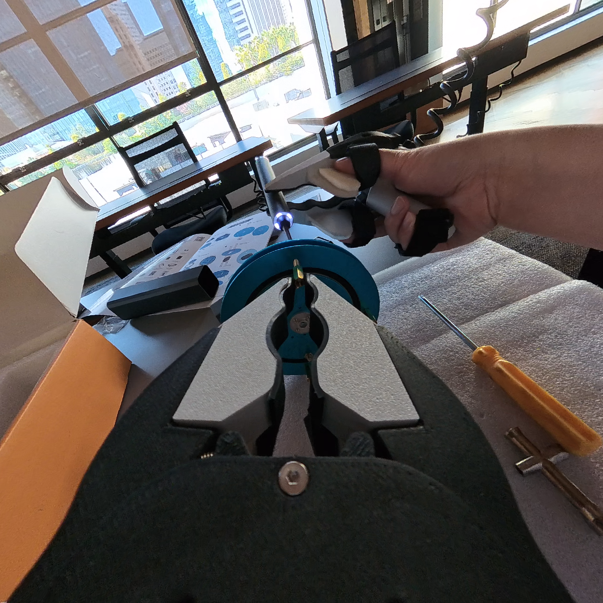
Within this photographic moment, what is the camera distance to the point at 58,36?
218.7cm

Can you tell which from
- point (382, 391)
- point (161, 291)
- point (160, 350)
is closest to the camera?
point (382, 391)

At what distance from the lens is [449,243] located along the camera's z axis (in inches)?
8.69

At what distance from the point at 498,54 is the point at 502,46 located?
25mm

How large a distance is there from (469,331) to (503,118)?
11.252 ft

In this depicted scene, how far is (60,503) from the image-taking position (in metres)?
0.186

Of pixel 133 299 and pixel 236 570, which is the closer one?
pixel 236 570

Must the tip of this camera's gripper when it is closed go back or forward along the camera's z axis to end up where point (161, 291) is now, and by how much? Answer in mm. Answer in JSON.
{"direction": "forward", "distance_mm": 234}

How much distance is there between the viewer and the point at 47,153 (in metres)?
2.602

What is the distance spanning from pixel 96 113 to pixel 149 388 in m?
3.701

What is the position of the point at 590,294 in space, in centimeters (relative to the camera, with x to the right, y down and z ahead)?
(22.1, -0.5, 19.3)

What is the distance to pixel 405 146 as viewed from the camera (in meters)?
0.244

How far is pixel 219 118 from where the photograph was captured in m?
2.854

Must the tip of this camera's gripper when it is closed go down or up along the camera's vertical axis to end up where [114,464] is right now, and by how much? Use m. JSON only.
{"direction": "down", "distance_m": 0.051}

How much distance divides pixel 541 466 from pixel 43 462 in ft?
1.057

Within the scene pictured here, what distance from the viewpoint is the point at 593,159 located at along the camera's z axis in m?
0.147

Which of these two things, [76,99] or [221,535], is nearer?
[221,535]

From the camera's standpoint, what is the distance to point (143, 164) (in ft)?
5.785

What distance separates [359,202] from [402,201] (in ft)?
0.174

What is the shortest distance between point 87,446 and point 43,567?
251 millimetres

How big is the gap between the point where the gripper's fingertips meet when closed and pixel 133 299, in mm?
366

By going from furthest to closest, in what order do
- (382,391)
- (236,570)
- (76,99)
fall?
(76,99) → (382,391) → (236,570)

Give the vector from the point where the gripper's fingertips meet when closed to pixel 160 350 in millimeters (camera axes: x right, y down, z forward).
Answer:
(-190, 81, 190)

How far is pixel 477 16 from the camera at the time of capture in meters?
0.426

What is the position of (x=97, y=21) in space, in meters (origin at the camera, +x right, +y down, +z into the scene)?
(-1.771, -2.438, 2.200)

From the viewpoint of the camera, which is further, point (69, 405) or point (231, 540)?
point (69, 405)

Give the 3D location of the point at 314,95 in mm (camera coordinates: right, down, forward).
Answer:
(154, -2429, 2990)
